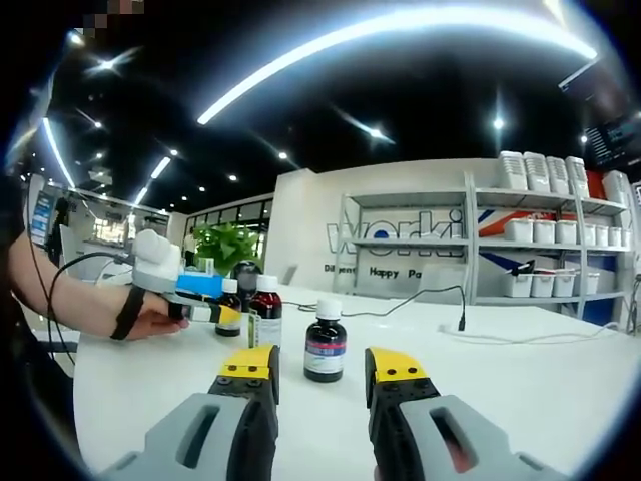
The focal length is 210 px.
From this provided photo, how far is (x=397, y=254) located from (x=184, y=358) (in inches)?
106.61

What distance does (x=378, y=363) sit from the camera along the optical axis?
79mm

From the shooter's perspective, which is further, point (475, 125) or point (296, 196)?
point (296, 196)

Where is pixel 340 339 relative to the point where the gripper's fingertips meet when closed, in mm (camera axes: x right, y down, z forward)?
(1, 45, 88)

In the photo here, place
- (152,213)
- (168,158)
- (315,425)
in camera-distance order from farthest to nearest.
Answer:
1. (152,213)
2. (168,158)
3. (315,425)

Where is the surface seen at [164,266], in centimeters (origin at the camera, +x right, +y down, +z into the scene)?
(-21.0, 2.4, 21.0)

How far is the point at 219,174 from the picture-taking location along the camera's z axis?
4140 mm

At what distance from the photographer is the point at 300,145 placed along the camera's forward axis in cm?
317.3

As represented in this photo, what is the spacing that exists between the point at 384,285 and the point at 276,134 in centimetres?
275.0

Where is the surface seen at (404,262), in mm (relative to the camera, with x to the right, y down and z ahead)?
(970, 196, 2623)

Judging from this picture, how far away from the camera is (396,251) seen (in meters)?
2.694

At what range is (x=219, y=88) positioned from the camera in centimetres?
186.2

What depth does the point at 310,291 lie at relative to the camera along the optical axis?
4.093 ft

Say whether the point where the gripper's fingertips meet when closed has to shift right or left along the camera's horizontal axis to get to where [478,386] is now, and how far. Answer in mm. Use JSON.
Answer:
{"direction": "right", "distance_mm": 166}

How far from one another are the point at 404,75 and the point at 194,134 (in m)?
3.317

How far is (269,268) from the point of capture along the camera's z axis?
3.506 m

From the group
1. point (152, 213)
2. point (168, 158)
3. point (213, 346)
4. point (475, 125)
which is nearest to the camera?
point (213, 346)

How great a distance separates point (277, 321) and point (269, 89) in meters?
2.761

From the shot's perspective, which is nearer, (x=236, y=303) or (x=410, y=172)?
(x=236, y=303)

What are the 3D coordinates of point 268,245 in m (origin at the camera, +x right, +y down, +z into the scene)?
(-1.050, -0.033, 3.600)

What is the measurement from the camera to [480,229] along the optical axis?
2.176 m

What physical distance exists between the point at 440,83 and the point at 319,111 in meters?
1.588

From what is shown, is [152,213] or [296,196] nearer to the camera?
[296,196]

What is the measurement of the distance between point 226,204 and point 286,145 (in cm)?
308.8

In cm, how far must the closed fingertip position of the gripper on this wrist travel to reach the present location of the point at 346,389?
11.8

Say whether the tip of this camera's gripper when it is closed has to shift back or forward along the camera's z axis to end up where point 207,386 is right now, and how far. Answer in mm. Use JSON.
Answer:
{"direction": "forward", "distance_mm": 21}

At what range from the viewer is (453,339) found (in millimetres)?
369
